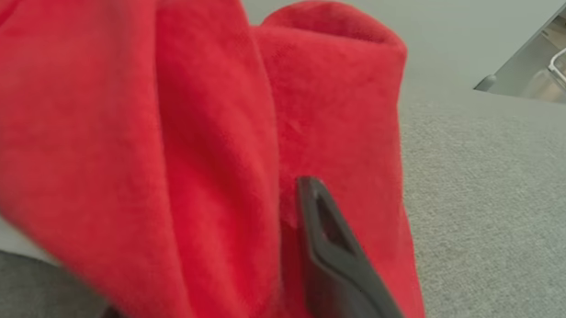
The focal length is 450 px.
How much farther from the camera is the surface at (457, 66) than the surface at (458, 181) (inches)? around 27.3 in
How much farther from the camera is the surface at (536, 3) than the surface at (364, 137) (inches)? around 32.7 in
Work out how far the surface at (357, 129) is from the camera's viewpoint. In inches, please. around 4.7 in
